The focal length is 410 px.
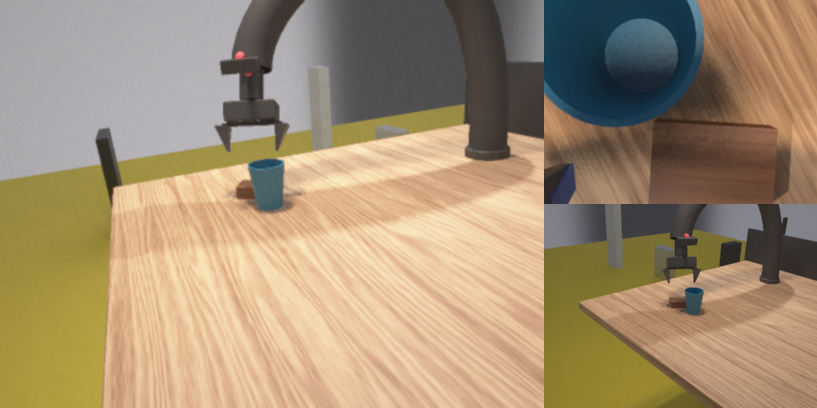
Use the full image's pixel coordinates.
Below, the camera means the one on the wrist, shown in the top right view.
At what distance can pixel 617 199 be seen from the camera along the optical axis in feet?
0.769

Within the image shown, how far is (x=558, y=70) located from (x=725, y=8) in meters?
0.104

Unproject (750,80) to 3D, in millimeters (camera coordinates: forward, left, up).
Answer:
(230, -39, 12)

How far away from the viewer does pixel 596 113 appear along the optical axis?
0.158 metres

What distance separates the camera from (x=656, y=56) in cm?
22.7

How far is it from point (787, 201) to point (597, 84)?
0.123 meters

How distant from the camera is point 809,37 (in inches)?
8.97

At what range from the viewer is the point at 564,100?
15.5 centimetres

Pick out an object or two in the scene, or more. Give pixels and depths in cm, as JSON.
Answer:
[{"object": "cup", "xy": [614, 37], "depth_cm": 22.8}, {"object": "block", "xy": [713, 170], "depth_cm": 20.7}]

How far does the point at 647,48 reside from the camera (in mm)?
227

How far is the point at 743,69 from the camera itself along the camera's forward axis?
23.0 centimetres

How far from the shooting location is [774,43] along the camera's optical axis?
22.9 centimetres

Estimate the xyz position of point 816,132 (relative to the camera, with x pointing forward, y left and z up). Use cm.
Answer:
(22.9, -7.6, -1.7)
